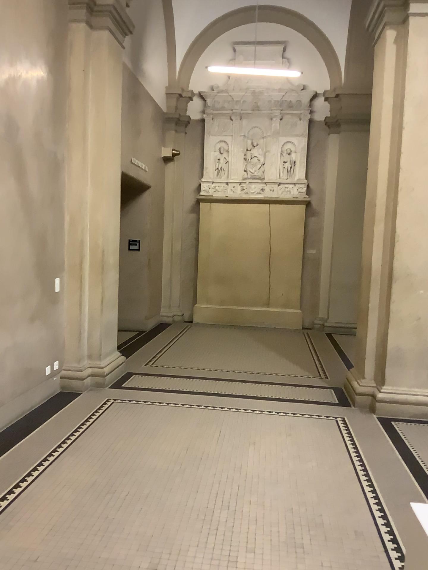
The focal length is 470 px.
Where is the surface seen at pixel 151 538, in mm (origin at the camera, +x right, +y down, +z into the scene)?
(-337, 1428, 2600)

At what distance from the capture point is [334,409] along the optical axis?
15.5 feet

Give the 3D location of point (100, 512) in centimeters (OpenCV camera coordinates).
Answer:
(-67, 140, 284)

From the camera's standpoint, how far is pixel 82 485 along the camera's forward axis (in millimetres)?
3133

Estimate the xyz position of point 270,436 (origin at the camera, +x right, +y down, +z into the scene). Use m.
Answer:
(0.48, 1.35, 4.05)

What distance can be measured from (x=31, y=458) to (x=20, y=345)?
117 centimetres

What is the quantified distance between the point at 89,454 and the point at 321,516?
1.75 m

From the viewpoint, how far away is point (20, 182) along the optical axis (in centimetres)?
414

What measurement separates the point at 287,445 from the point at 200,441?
2.34 feet

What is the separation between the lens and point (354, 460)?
11.9 feet

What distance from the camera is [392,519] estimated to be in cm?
282

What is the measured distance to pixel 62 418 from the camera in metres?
4.23

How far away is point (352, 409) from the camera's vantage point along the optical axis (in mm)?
4746

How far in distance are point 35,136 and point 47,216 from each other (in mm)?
816

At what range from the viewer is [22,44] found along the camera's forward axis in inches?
160

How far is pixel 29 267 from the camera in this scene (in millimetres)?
4406
